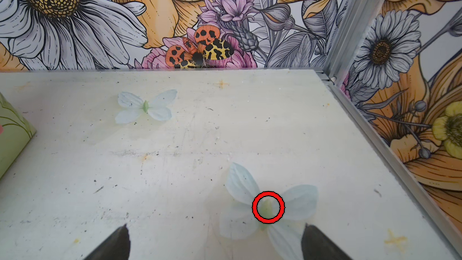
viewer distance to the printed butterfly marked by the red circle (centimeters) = 20
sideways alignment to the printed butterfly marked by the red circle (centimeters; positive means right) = 6
